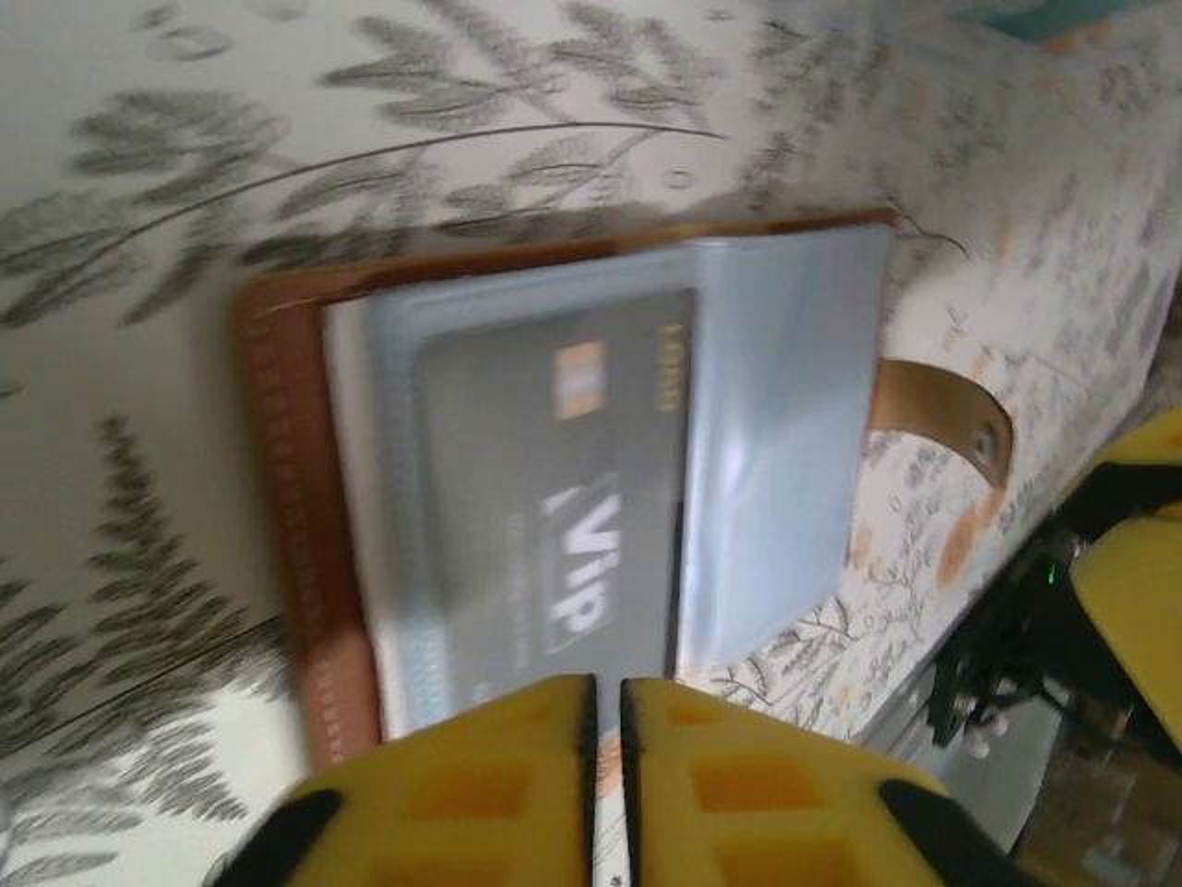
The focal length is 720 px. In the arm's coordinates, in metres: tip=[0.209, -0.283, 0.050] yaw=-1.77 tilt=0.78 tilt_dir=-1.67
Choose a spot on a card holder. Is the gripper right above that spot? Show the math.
Card holder: pixel (776, 425)
Going straight down, the gripper lands at: (494, 626)
Gap right in the picture ≈ 0.077 m
Gap up in the picture ≈ 0.012 m
Picture right, in the arm's axes = (cos(yaw), sin(yaw)) = (cos(-1.77), sin(-1.77)) = (-0.198, -0.980)
Picture up, in the arm's axes = (-sin(yaw), cos(yaw)) = (0.980, -0.198)
Move = gap right * picture right + gap up * picture up = 0.077 * (-0.198, -0.980) + 0.012 * (0.980, -0.198) = (-0.003, -0.078) m
Goal = tip + move = (0.209, -0.283) + (-0.003, -0.078) = (0.206, -0.361) m
Distance to move = sqrt((-0.003)^2 + (-0.078)^2) = 0.078 m
Lined up (within 0.02 m)? 0.078 >= 0.02, so no
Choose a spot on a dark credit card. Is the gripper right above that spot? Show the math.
Dark credit card: pixel (554, 499)
Going straight down, the gripper lands at: (494, 626)
Gap right in the picture ≈ 0.013 m
Gap up in the picture ≈ 0.017 m
Picture right, in the arm's axes = (cos(yaw), sin(yaw)) = (cos(-1.77), sin(-1.77)) = (-0.198, -0.980)
Picture up, in the arm's axes = (-sin(yaw), cos(yaw)) = (0.980, -0.198)
Move = gap right * picture right + gap up * picture up = 0.013 * (-0.198, -0.980) + 0.017 * (0.980, -0.198) = (0.014, -0.016) m
Goal = tip + move = (0.209, -0.283) + (0.014, -0.016) = (0.223, -0.299) m
Distance to move = sqrt(0.014^2 + (-0.016)^2) = 0.021 m
Lined up (within 0.02 m)? 0.021 >= 0.02, so no
